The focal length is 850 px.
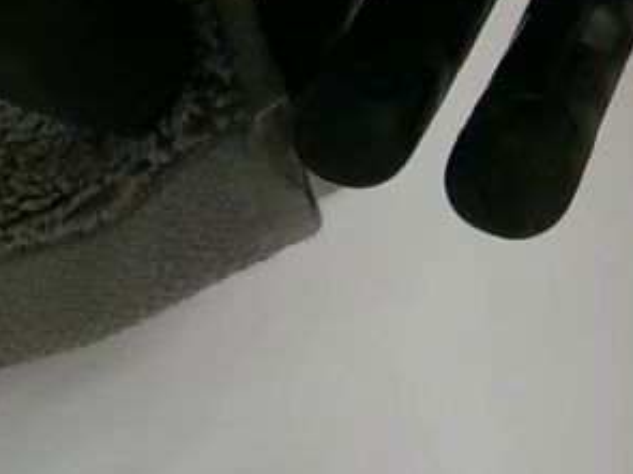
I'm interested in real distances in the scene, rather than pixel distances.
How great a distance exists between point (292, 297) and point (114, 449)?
96 mm

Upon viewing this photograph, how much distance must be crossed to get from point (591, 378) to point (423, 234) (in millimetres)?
164

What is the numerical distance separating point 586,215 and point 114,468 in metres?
0.361

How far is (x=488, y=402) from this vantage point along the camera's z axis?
40.4cm

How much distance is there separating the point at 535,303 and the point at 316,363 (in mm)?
175

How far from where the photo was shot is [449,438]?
0.377 m

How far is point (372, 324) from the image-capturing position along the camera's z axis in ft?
1.155

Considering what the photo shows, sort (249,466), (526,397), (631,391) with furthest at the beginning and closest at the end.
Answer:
1. (631,391)
2. (526,397)
3. (249,466)

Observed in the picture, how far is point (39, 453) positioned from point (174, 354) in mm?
57

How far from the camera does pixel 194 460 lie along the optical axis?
27.1cm

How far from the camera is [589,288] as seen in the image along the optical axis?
50.6 centimetres

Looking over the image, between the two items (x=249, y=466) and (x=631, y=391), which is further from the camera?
(x=631, y=391)

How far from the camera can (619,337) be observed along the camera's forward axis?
0.523 meters

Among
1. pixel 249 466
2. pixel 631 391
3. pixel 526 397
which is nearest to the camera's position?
pixel 249 466

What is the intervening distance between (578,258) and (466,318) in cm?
13.0

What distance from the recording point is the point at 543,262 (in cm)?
47.1

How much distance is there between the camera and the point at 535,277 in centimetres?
46.0

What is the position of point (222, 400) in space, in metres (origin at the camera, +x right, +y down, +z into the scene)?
(-0.032, 0.055, 0.285)

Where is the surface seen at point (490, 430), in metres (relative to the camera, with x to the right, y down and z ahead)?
(0.080, 0.090, 0.401)

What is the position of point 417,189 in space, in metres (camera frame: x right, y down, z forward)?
(0.046, -0.022, 0.395)

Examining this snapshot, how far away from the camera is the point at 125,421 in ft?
0.833

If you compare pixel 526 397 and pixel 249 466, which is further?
pixel 526 397
